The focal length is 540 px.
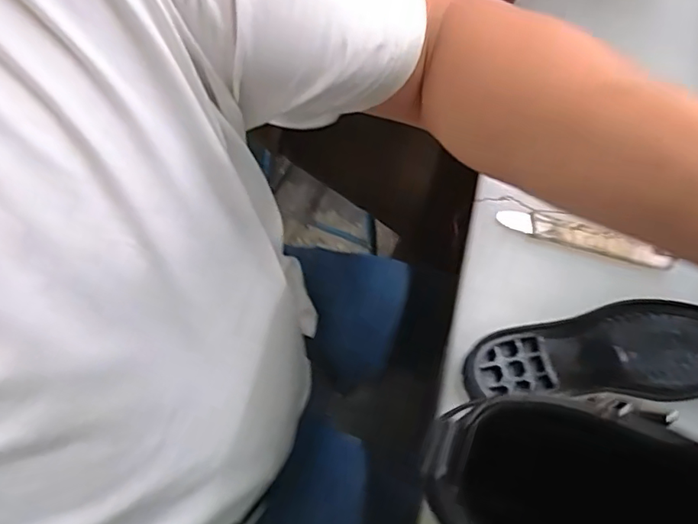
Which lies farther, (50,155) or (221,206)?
(221,206)

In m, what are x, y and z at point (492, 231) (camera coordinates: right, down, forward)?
(0.146, -0.031, 0.545)

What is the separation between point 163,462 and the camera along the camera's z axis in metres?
0.306

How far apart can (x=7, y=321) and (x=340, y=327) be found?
0.531 metres

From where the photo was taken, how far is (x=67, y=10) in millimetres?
219

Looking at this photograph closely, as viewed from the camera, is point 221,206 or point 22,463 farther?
point 221,206

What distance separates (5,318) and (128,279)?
0.202 feet

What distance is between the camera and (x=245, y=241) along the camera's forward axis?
0.353 m

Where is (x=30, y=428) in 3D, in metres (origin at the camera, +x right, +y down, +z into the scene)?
(-0.129, 0.067, 0.217)

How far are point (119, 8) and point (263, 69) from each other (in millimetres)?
76

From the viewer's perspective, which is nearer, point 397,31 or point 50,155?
point 50,155

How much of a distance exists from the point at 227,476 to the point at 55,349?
195 millimetres

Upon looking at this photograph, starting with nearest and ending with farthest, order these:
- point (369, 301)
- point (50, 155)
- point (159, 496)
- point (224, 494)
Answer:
point (50, 155)
point (159, 496)
point (224, 494)
point (369, 301)

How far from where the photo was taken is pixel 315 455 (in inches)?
26.80

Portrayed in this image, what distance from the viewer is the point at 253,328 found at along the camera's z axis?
0.385 metres

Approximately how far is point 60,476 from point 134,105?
0.558 ft

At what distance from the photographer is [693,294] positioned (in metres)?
0.500

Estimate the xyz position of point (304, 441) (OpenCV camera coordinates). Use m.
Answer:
(-0.057, 0.229, 0.687)

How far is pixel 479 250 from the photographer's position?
0.552 metres

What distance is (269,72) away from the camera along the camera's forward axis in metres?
0.286

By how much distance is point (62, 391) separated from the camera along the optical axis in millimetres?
228

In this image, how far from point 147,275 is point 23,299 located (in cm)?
6.5

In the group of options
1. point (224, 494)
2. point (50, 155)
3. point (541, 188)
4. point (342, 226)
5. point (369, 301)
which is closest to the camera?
point (50, 155)
